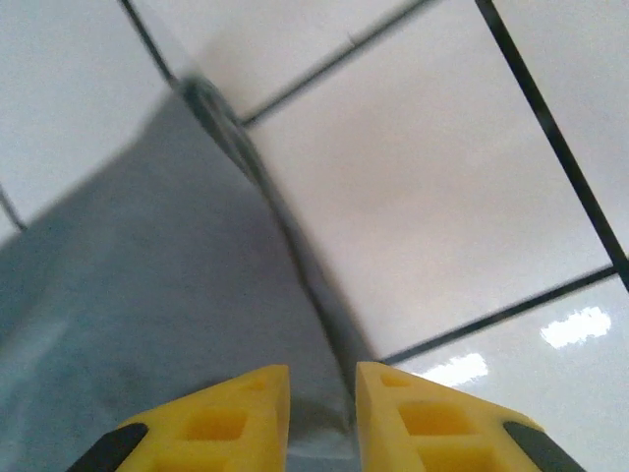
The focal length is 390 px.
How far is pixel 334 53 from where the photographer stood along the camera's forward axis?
0.410ft

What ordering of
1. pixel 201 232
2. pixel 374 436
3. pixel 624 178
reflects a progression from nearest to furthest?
pixel 374 436 → pixel 624 178 → pixel 201 232

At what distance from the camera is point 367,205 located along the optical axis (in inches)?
5.20

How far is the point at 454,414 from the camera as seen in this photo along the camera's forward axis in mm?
68

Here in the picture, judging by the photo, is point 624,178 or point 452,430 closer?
point 452,430

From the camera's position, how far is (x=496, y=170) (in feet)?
0.394

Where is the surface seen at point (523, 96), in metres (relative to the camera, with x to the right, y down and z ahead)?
(0.062, -0.043, 0.115)

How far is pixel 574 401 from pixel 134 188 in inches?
6.92

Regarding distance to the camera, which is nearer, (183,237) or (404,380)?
(404,380)

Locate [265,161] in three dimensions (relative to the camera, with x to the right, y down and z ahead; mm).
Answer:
(-17, -28, 138)

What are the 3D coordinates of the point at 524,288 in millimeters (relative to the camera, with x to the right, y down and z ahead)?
(68, 16, 125)

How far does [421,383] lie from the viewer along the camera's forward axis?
7.7 centimetres

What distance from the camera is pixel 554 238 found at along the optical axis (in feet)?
0.393

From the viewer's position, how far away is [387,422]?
0.063m

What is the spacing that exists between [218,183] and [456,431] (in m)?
0.111

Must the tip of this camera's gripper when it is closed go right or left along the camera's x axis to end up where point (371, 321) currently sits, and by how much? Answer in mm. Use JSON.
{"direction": "right", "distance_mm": 19}

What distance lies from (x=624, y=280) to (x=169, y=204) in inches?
6.16

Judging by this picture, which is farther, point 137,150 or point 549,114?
point 137,150

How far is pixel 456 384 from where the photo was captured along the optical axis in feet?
0.447

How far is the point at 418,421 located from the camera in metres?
0.071

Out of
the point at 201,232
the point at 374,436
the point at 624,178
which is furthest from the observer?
the point at 201,232

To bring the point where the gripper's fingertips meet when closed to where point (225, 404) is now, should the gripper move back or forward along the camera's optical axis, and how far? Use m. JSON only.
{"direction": "back", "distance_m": 0.022}

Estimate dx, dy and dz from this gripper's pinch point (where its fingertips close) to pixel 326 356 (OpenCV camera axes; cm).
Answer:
(0.3, 0.9, 5.1)

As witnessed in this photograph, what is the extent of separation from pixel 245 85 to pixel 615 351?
0.490ft

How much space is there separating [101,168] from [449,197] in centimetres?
13.3

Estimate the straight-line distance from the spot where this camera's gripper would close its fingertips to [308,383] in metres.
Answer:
0.058
